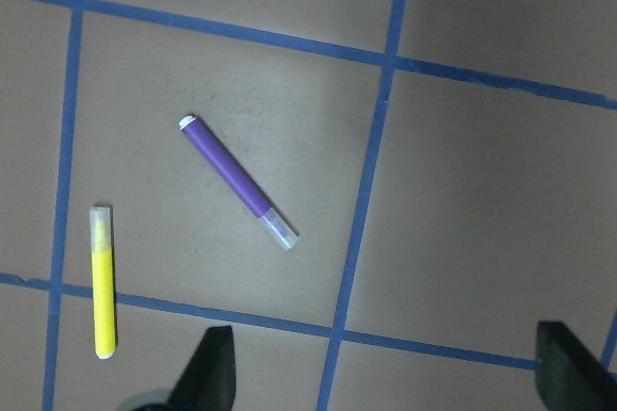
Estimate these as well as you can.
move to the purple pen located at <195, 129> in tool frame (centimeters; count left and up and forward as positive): (+13.0, +5.3, +23.1)
